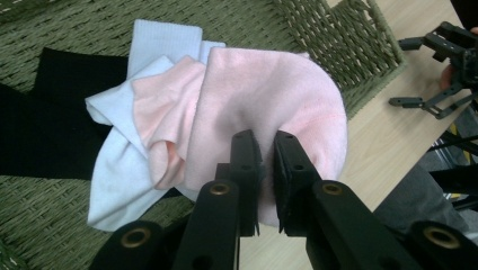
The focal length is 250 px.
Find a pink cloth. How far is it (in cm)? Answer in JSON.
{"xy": [270, 92], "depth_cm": 11.8}
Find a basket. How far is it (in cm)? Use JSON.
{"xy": [343, 34], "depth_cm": 25.9}
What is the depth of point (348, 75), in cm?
28.6
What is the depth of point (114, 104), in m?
0.223
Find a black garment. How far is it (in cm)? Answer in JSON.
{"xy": [52, 137], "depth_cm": 21.3}
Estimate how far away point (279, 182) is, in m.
0.088
